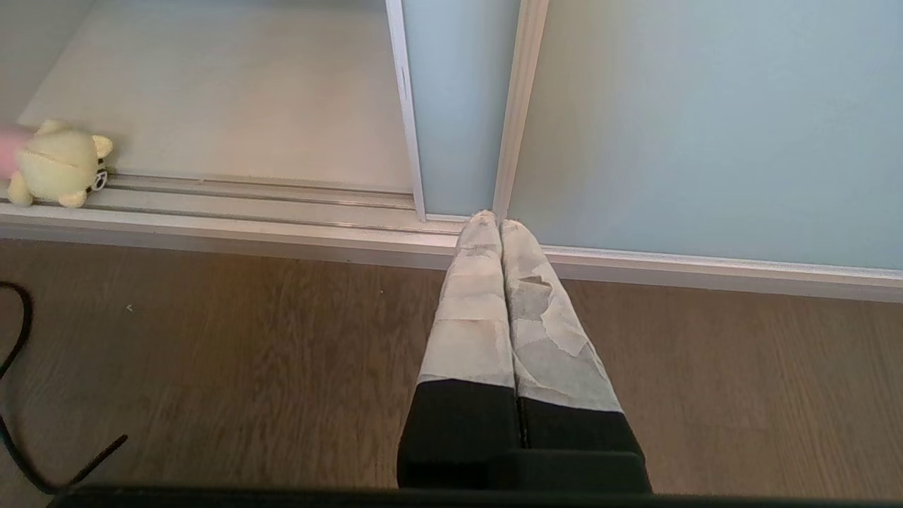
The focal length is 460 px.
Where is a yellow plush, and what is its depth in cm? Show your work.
Pixel: (58, 157)
Edges: (47, 199), (72, 127)
Size in pixels = √((72 − 47)² + (199 − 127)²) = 76 px
Real size ≈ 11.9 cm
Depth = focal length × real size / size in pixels = 460 × 11.9 / 76 = 72.0 cm
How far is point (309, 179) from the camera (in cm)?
75.4
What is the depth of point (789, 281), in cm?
71.4
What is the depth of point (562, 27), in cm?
35.4
